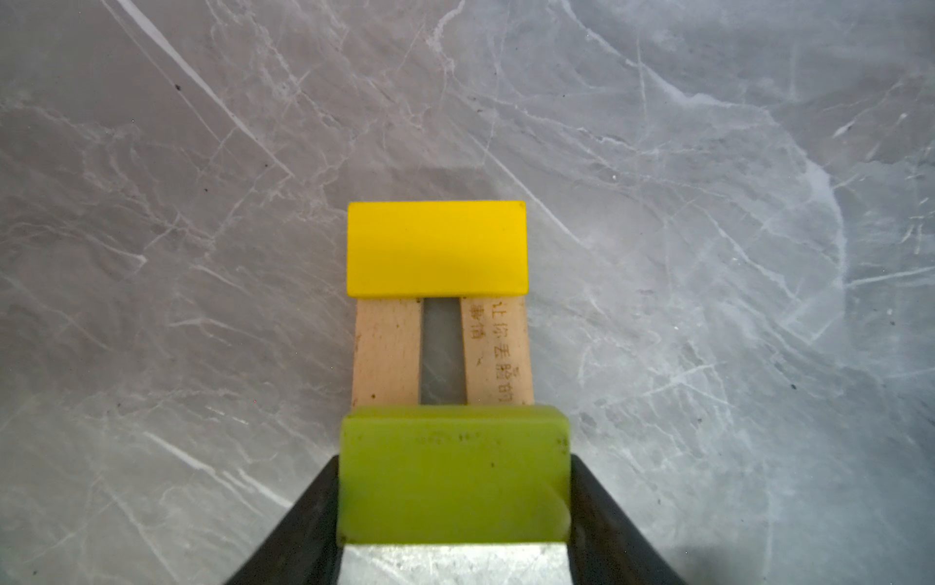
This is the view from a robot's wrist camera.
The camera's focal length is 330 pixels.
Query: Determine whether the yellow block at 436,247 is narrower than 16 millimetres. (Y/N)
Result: N
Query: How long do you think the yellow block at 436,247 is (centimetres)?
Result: Approximately 6.0 centimetres.
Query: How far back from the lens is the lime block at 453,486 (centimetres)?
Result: I'd estimate 8.4 centimetres.
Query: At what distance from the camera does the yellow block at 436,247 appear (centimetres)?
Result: Its depth is about 11.1 centimetres.
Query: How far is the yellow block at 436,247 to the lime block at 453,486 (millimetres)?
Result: My estimate is 66 millimetres.
